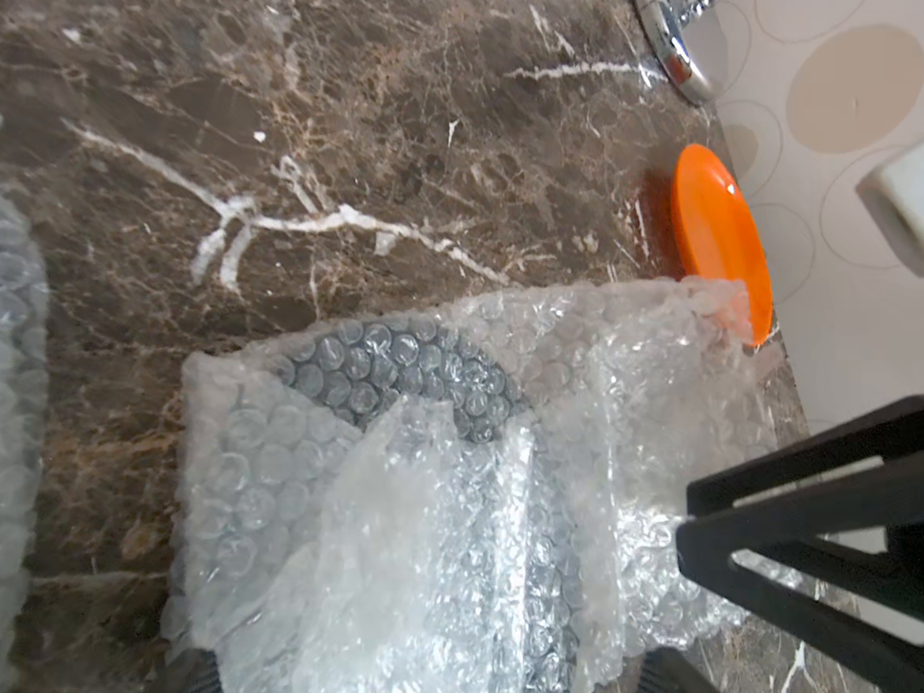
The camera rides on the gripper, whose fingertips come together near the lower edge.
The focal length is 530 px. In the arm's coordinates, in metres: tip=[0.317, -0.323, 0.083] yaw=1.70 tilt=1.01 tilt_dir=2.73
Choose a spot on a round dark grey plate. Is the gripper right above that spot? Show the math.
Round dark grey plate: at (394, 372)
Where the gripper would land: (304, 653)
Offset right in the picture ≈ 0.020 m
Offset up in the picture ≈ 0.070 m
Picture right, in the arm's axes = (cos(yaw), sin(yaw)) = (cos(1.70), sin(1.70)) = (-0.129, 0.992)
Picture up, in the arm's axes = (-sin(yaw), cos(yaw)) = (-0.992, -0.129)
Move = offset right · picture right + offset up · picture up = 0.020 · (-0.129, 0.992) + 0.070 · (-0.992, -0.129) = (-0.072, 0.011) m
Goal = tip + move = (0.317, -0.323) + (-0.072, 0.011) = (0.245, -0.312) m
Length of the move = √((-0.072)² + 0.011²) = 0.073 m
Lined up (within 0.02 m)? 0.073 ≥ 0.02, so no
